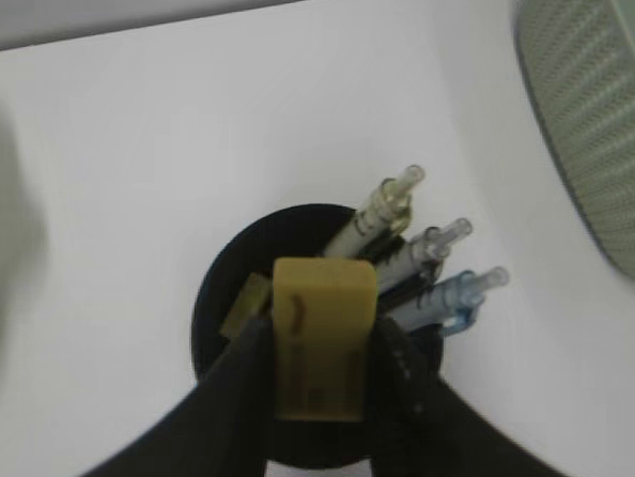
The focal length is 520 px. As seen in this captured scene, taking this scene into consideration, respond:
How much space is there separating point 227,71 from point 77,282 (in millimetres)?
136

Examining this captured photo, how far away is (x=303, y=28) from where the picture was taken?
0.301m

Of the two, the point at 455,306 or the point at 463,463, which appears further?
the point at 455,306

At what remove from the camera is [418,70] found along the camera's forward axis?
30.7cm

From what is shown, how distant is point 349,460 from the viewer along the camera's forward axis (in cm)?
16.8

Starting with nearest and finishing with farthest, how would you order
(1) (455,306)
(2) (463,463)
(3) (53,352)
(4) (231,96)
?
(2) (463,463), (1) (455,306), (3) (53,352), (4) (231,96)

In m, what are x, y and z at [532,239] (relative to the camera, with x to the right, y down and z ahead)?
(0.117, 0.000, 0.290)

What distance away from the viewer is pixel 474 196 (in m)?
0.292

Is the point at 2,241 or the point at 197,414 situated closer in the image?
the point at 197,414

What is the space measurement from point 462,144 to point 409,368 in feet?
0.749

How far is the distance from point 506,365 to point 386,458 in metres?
0.198

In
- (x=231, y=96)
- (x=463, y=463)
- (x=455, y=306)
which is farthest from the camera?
(x=231, y=96)

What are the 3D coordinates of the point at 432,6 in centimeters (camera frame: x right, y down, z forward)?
(7.0, -14.1, 31.8)

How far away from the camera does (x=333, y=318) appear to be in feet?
0.351

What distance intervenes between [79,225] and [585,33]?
0.860 feet

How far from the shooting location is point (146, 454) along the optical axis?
0.069m

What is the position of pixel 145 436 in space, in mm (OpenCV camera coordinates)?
(-24, 27, 74)

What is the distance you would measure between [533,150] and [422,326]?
17.7 cm

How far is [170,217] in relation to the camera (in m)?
0.269

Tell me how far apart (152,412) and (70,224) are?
10.1 cm

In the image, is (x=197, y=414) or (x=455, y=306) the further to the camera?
(x=455, y=306)

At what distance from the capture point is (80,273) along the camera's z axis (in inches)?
10.25

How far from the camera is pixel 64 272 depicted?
10.22 inches
